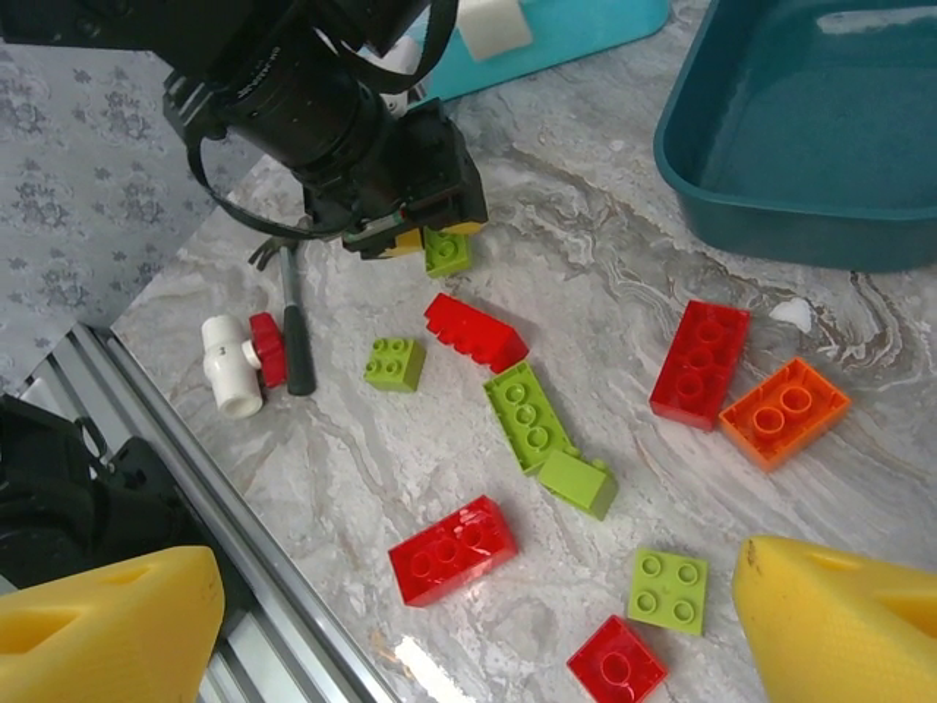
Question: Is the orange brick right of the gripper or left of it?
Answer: right

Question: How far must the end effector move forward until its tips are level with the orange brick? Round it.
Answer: about 17 cm

